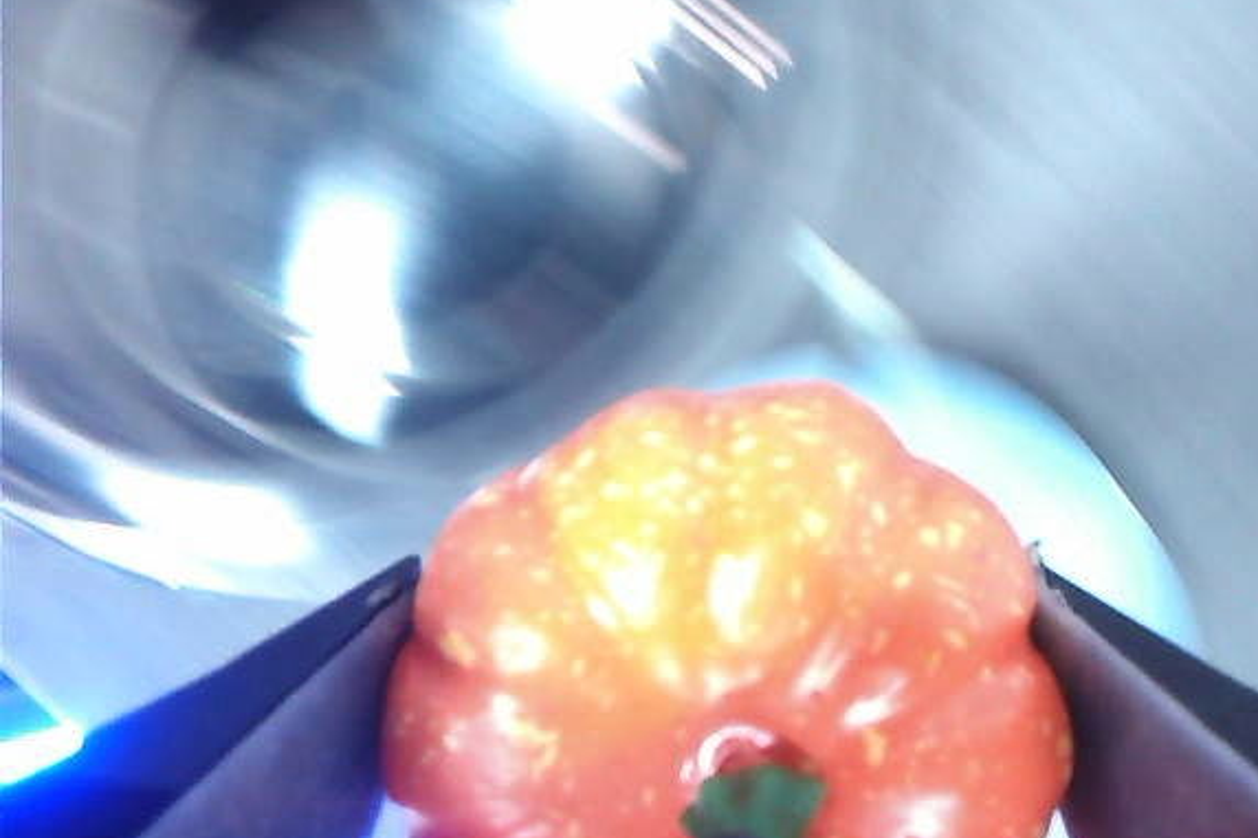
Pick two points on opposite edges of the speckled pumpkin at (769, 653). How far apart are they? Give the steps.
Actual span ≈ 7.5 cm
Endpoints: (405, 653), (1034, 653)
Span in the image = 1034 - 405 = 629 px
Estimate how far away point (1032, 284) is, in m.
0.361
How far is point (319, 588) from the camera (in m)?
0.335
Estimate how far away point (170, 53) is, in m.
0.290
